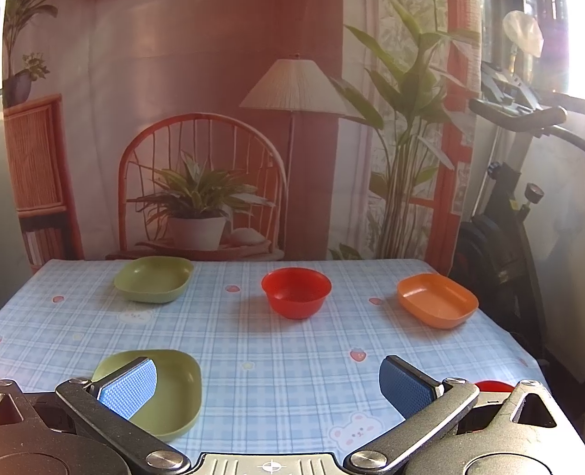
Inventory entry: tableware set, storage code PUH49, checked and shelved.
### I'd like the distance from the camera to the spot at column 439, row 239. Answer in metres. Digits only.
0.973

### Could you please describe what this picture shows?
The picture shows a gripper above a table covered with a checked cloth, on which several colourful dishes are placed, with a backdrop of a chair, a lamp and plants behind it.

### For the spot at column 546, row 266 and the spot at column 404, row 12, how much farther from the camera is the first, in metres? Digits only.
0.213

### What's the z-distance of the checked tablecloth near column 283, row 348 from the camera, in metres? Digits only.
0.520

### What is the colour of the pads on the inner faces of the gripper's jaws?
The pads on the gripper's jaws are blue.

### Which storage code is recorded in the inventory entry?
The recorded storage code is PUH49.

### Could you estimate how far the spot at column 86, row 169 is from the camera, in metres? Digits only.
0.747

